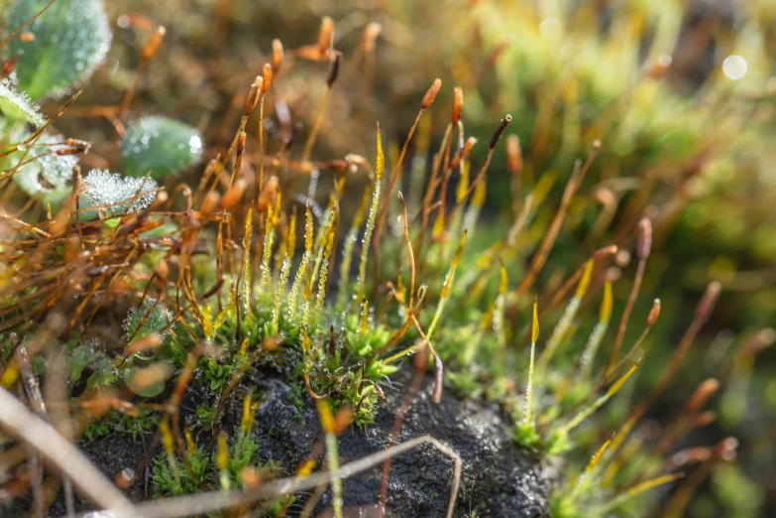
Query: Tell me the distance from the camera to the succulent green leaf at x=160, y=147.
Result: 0.100 m.
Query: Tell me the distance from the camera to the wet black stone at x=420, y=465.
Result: 0.087 m.
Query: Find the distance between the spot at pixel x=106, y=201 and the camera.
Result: 0.085 m.
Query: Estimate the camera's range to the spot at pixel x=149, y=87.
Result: 0.127 m.
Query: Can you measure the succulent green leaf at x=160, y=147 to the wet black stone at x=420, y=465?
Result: 0.048 m.
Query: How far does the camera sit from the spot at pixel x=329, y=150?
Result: 0.133 m.
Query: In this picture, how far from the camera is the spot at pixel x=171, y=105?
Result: 0.128 m.
